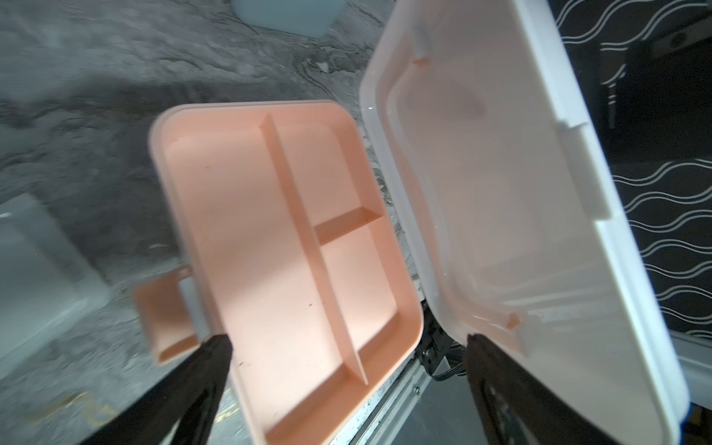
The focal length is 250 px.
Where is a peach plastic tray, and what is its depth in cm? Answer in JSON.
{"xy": [290, 243], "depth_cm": 19.6}
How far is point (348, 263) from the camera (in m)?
0.22
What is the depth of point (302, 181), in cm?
20.9
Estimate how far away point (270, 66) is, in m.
0.34
